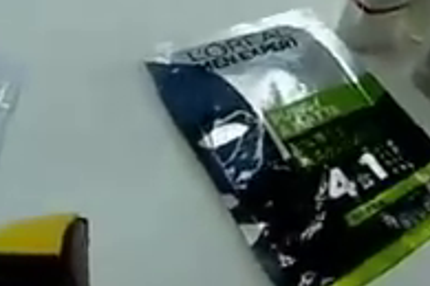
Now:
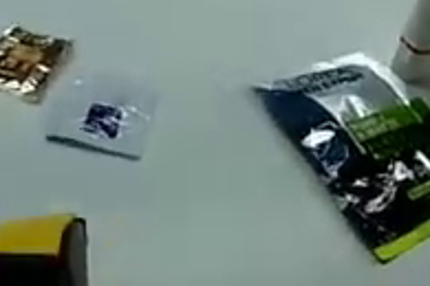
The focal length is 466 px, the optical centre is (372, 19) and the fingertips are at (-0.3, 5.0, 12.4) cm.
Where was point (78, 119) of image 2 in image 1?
out of view
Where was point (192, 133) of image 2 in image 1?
[62, 129]
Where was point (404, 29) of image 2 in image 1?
out of view
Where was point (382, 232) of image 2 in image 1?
[307, 277]
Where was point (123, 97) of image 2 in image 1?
out of view
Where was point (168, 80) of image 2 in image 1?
[44, 52]
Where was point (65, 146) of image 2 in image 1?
out of view
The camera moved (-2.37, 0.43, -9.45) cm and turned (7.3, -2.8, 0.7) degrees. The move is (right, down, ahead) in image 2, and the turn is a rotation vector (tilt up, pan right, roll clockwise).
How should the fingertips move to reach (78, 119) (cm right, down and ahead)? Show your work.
Match in image 1: out of view, so can't triangulate
Depth by eye ≈ 24.1 cm
Right of the camera ≈ -18.2 cm
Down from the camera ≈ 6.2 cm
From the fingertips = (right, down, depth) − fingertips = (-18.2, 6.2, 24.1) − (-0.3, 5.0, 12.4) = (-17.9, 1.2, 11.7) cm
Between the fingers? no
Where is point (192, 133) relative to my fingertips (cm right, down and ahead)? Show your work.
Match in image 1: (62, 129)
Lens distortion: too large to triangulate
Depth by eye ≈ 27.1 cm
Right of the camera ≈ -11.3 cm
Down from the camera ≈ 7.1 cm
From the fingertips = (right, down, depth) − fingertips = (-11.3, 7.1, 27.1) − (-0.3, 5.0, 12.4) = (-11.0, 2.1, 14.7) cm
Between the fingers? no
